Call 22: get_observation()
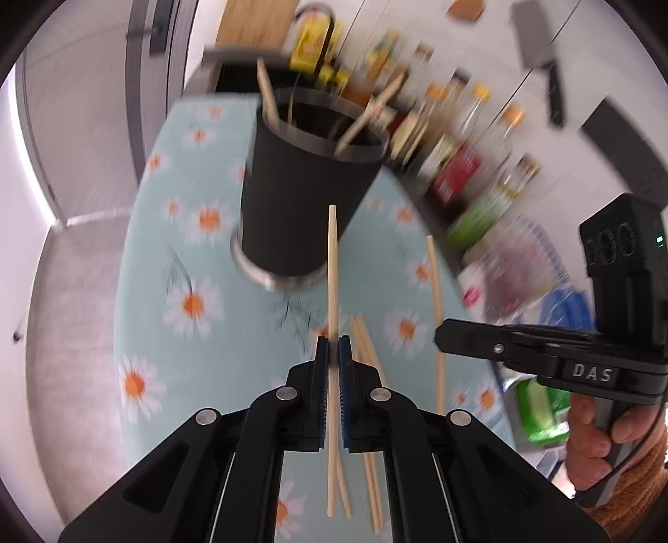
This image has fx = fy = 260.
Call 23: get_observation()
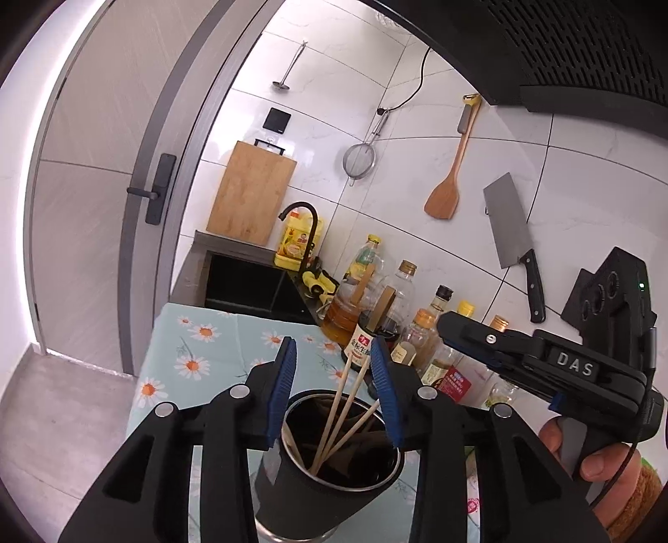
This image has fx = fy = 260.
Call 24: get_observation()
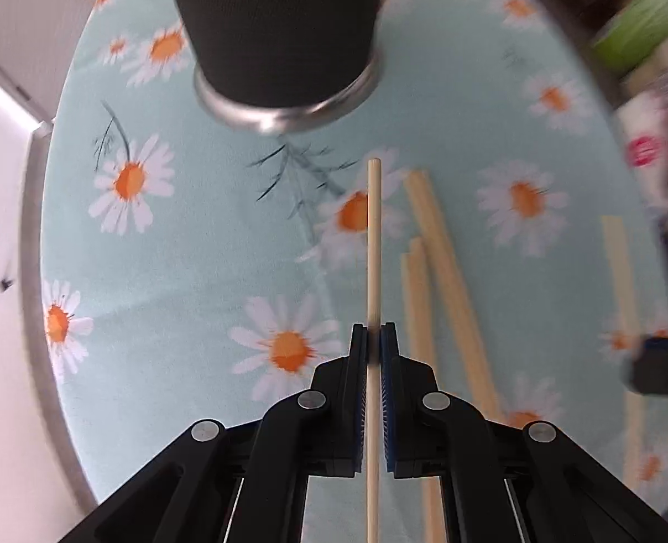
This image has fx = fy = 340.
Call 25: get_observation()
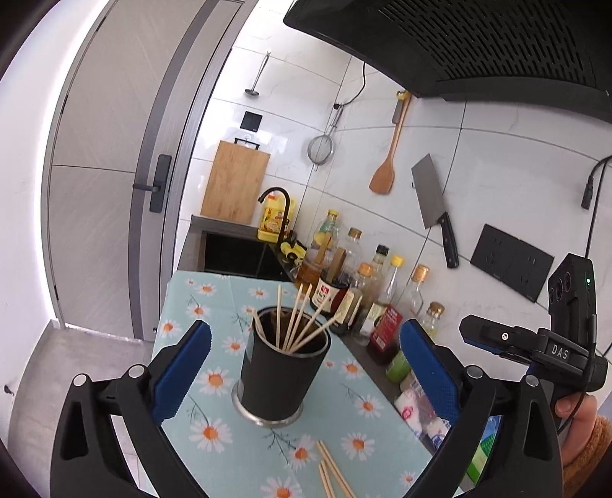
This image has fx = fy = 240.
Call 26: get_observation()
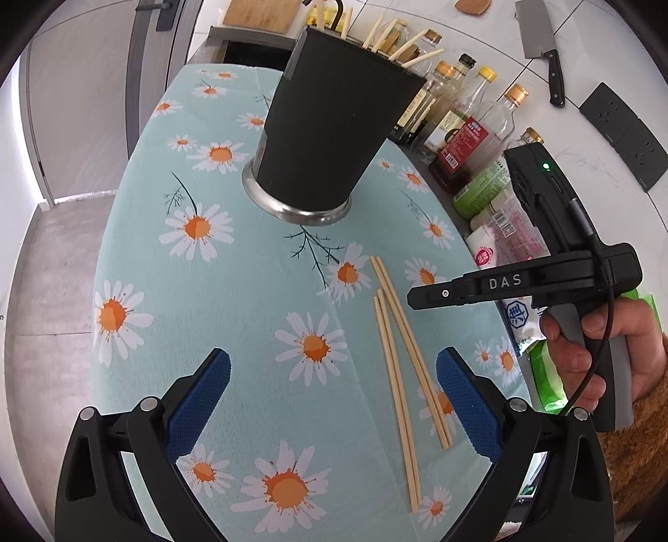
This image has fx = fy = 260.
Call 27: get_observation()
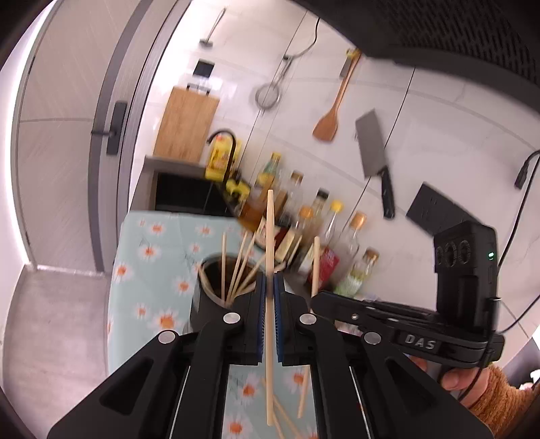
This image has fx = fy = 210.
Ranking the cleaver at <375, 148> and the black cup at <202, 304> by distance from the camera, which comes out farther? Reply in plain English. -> The cleaver, I'd say.
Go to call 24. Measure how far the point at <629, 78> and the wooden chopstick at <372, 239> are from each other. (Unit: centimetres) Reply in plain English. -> approx 30.2 centimetres
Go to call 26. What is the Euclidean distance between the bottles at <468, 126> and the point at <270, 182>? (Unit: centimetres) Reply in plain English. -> ~37.3 centimetres
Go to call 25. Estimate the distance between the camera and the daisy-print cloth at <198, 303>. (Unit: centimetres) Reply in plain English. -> 53.0 centimetres, roughly.
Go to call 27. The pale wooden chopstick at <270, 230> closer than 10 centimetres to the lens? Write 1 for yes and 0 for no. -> 0
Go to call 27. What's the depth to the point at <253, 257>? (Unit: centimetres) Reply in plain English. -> That's 60.7 centimetres.
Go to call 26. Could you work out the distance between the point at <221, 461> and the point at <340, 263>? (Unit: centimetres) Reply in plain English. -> Approximately 18.4 centimetres.
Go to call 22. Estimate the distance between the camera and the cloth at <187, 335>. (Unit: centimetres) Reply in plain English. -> 20.6 centimetres, roughly.
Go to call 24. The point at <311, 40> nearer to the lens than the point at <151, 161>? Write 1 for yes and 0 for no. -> 1
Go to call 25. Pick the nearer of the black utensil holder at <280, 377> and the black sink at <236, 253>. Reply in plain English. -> The black utensil holder is nearer the lens.
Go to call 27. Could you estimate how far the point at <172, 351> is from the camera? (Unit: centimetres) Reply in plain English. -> 6.0 centimetres from the camera.
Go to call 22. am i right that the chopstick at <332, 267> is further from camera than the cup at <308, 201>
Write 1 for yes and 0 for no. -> 0
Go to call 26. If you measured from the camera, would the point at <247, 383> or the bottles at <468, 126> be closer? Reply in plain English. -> The closer one is the point at <247, 383>.
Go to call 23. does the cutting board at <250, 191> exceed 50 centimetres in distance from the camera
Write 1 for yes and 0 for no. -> 1
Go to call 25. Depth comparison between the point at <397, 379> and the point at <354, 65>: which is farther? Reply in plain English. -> Looks like the point at <354, 65>.
